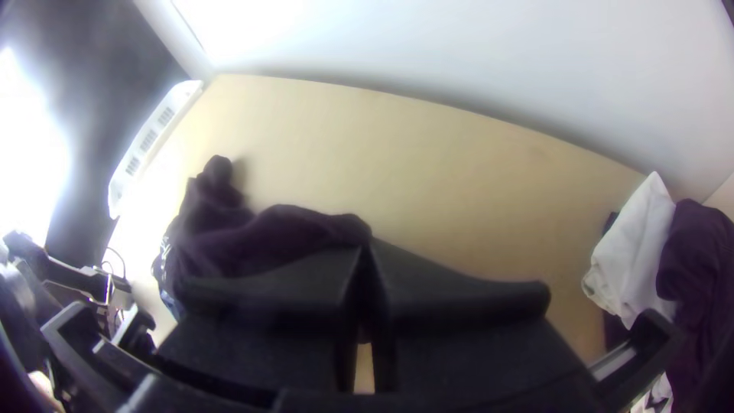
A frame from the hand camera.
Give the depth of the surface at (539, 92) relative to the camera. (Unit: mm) It's about 372 mm away.
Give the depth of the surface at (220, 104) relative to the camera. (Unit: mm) It's about 612 mm away.
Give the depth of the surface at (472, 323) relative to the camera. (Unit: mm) It's about 40 mm away.
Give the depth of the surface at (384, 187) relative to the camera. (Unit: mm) It's about 366 mm away.
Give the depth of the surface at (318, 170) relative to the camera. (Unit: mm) It's about 411 mm away.
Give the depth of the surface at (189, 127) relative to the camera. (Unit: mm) It's about 609 mm away.
